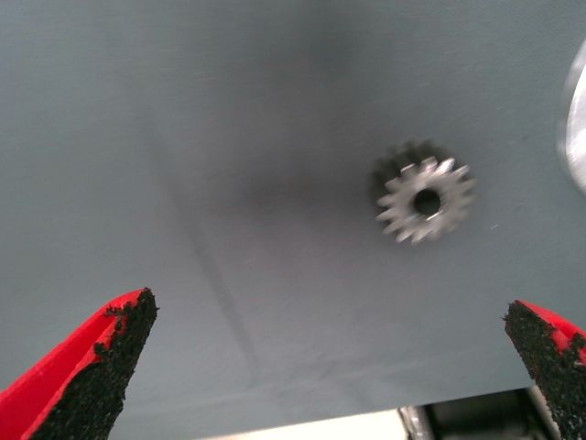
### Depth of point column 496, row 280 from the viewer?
~21.2 centimetres

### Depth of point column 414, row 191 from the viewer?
~17.7 centimetres

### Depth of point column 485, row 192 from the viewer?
~18.0 centimetres

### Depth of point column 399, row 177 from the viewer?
~17.3 centimetres

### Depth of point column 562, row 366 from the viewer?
~7.4 centimetres

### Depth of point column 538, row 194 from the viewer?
~18.2 centimetres

